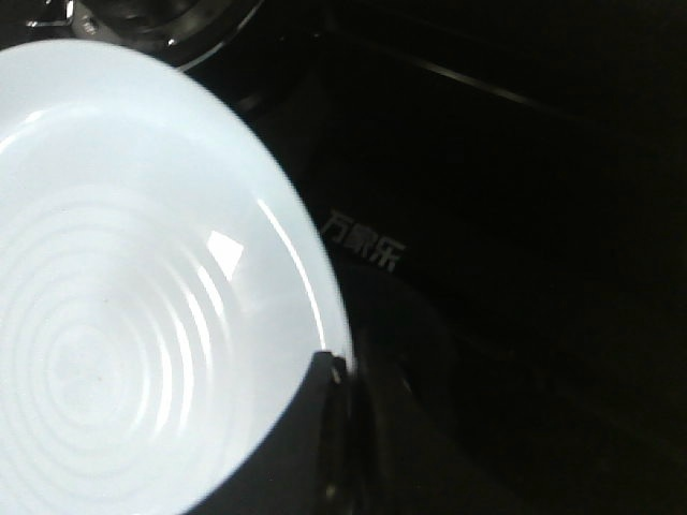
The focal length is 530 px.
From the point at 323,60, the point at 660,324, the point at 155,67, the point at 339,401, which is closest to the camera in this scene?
the point at 339,401

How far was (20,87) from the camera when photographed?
14.1 centimetres

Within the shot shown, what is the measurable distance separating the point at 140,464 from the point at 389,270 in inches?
5.81

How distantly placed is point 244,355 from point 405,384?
0.06 metres

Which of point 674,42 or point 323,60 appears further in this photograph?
point 323,60

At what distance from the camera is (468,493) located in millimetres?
64

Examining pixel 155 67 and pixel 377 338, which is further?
pixel 377 338

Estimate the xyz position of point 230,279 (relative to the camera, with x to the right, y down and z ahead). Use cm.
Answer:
(-2.9, 0.9, 13.8)

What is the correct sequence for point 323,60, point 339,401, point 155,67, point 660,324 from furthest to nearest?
point 323,60
point 660,324
point 155,67
point 339,401

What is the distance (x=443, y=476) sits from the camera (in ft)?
0.22

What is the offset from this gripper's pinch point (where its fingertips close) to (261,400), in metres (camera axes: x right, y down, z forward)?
(-0.023, 0.007, 0.017)

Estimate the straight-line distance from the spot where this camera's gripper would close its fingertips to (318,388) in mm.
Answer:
25

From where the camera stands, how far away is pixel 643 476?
21.2 cm

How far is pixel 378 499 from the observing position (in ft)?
0.21

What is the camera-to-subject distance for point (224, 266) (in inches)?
5.44

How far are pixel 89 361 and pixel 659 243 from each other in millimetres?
225

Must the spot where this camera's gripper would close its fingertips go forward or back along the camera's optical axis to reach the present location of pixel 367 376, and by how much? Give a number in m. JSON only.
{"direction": "back", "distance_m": 0.019}

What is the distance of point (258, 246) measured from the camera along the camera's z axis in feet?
0.44

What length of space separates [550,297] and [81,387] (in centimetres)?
18.8

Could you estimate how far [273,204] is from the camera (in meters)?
0.13

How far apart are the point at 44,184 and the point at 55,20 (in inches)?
10.60

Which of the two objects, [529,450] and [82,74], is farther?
[529,450]

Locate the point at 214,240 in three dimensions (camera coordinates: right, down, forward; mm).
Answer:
(-33, -1, 139)

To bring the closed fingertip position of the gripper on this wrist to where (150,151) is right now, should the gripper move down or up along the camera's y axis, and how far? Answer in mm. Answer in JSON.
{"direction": "up", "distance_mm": 56}

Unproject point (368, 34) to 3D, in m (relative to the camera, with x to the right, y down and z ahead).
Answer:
(0.016, -0.116, 0.293)

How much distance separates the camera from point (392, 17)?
290 mm

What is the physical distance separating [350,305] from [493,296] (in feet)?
0.22
